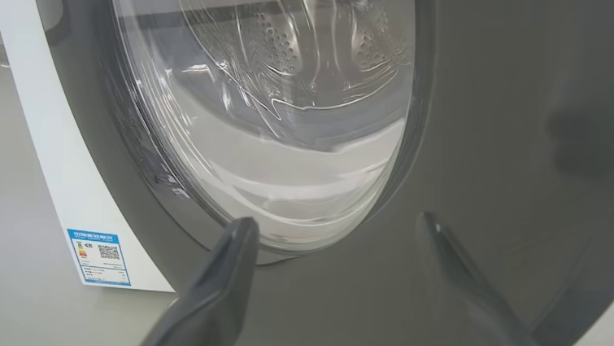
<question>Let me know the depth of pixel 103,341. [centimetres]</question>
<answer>57.8</answer>
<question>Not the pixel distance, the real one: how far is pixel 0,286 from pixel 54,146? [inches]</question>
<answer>11.9</answer>
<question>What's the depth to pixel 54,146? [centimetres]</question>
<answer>47.4</answer>
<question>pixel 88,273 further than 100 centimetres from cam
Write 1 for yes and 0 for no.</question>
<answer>0</answer>
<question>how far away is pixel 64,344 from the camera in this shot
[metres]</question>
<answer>0.570</answer>
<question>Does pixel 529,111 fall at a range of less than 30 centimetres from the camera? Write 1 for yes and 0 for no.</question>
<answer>1</answer>
